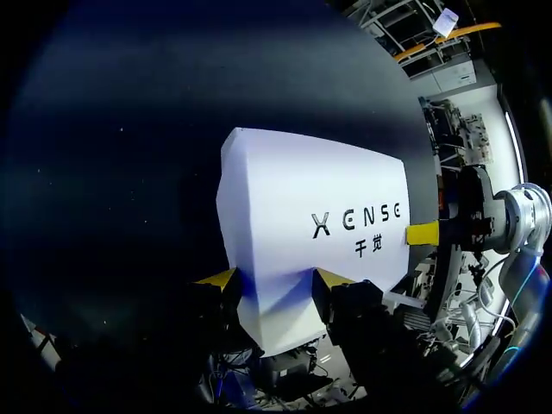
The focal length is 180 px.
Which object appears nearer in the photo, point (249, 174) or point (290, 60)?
point (249, 174)

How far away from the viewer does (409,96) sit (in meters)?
0.389

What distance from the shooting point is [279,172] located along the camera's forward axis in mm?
98

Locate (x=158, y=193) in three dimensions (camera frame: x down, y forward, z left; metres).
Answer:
(-0.006, 0.102, 0.079)

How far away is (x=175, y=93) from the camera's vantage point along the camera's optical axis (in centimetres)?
10.7

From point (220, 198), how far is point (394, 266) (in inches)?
7.06

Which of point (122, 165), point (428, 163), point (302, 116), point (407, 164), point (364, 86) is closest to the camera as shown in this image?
point (122, 165)

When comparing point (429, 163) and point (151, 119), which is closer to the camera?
point (151, 119)

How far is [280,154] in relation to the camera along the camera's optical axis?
0.324ft

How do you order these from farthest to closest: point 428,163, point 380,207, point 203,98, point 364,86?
point 428,163
point 364,86
point 380,207
point 203,98

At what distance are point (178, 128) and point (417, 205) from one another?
0.413 m

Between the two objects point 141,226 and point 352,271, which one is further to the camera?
point 352,271

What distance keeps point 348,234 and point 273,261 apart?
0.060 m

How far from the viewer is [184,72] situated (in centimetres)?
10.9

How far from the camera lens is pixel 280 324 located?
9.5cm

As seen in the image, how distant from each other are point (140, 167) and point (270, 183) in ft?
0.296

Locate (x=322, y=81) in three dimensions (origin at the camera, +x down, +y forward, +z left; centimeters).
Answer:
(-14.8, 18.3, -5.5)

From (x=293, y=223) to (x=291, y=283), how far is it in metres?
0.035

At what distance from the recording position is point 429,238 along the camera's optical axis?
13.6 centimetres

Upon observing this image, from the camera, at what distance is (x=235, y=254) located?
0.347 feet

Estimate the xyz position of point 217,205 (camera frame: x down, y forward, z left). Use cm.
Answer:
(0.2, 11.9, 4.0)

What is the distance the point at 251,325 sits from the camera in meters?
0.098

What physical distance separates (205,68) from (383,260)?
0.773 feet
